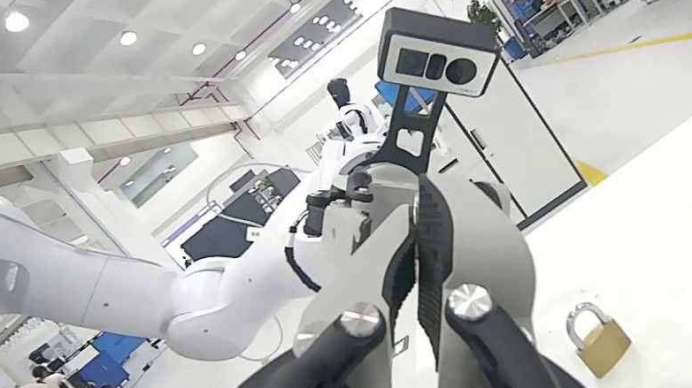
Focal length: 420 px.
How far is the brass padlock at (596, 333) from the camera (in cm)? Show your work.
True size ≈ 4.3 cm
Opposite edges: (577, 353), (612, 318)
Apparent size = √((612 − 577)² + (353 − 318)²) = 49 px
Distance from the camera = focal length × true size ÷ apparent size = 420 × 4.3 ÷ 49 = 36.9 cm
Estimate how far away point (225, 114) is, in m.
6.73
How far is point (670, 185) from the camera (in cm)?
51.4
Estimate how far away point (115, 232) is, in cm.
483.2
